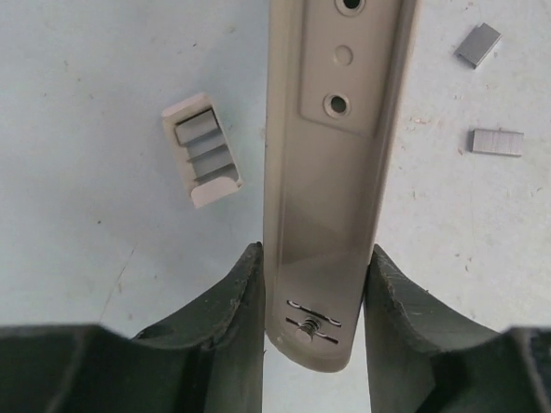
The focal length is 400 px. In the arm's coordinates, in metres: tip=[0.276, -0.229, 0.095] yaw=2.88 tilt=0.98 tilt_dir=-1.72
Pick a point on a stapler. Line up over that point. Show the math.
Stapler: pixel (326, 164)
Going straight down, the gripper lands at: (318, 250)
Offset right in the image: about 0.009 m
Offset up in the image: about 0.025 m
Image right, in the arm's axes = (cos(yaw), sin(yaw)) = (cos(2.88), sin(2.88)) = (-0.966, 0.259)
Image up, in the arm's axes = (-sin(yaw), cos(yaw)) = (-0.259, -0.966)
Move = offset right * image right + offset up * image up = 0.009 * (-0.966, 0.259) + 0.025 * (-0.259, -0.966) = (-0.015, -0.022) m
Goal = tip + move = (0.276, -0.229) + (-0.015, -0.022) = (0.261, -0.251) m
Distance to move = sqrt((-0.015)^2 + (-0.022)^2) = 0.027 m
Lined up already (within 0.02 m)? 0.027 >= 0.02, so no
